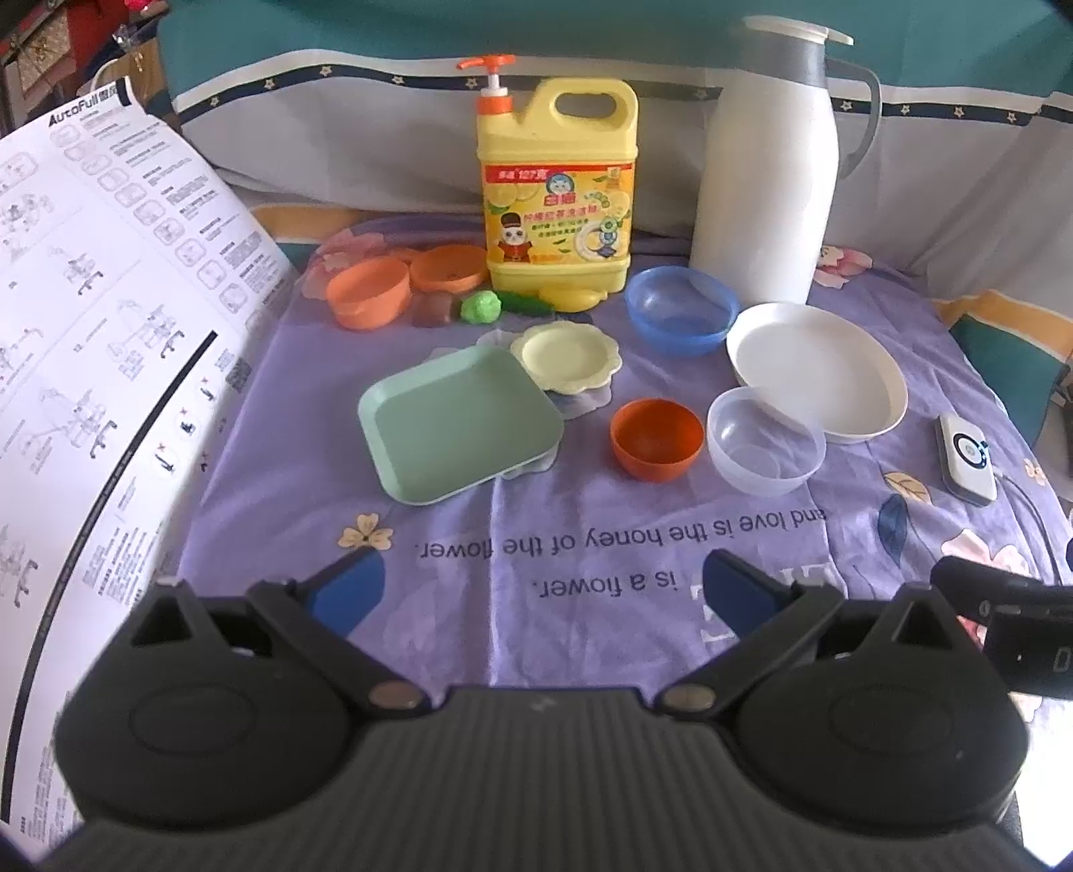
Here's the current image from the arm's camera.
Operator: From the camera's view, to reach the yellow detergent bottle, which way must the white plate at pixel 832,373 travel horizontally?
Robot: left
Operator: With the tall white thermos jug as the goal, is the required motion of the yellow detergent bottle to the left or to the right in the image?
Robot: right
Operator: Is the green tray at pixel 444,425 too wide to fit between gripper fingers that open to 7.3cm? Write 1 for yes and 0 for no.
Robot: 1
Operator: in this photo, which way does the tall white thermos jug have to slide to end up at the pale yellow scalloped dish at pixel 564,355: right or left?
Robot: left
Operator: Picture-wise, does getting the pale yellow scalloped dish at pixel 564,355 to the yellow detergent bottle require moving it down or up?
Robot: up
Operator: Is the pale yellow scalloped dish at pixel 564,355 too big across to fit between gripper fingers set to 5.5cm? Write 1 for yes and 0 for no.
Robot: 1
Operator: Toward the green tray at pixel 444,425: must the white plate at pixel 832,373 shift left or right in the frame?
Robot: left
